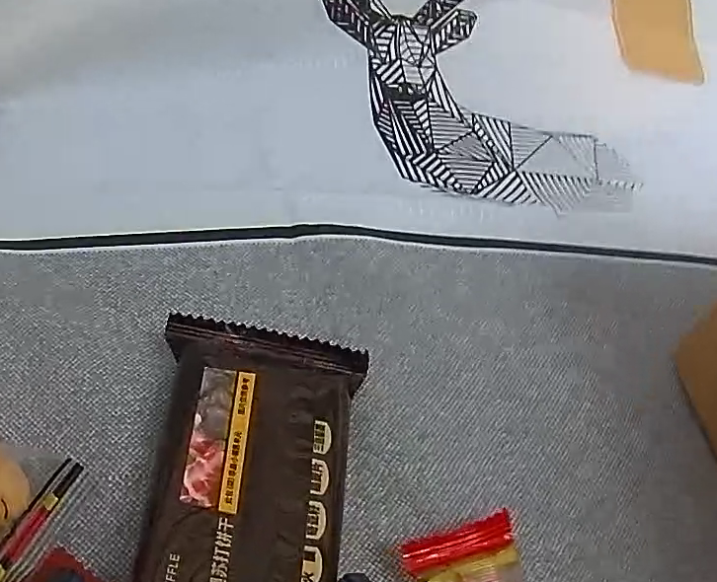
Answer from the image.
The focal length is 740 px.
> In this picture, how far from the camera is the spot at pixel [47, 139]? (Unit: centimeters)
27.6 centimeters
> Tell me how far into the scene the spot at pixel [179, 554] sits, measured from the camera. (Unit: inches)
5.4 inches
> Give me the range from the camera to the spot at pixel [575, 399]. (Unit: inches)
9.1 inches
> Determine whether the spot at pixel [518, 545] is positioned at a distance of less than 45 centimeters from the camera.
Yes
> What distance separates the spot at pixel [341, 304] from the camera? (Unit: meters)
0.237 meters
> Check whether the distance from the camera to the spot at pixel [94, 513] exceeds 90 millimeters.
Yes
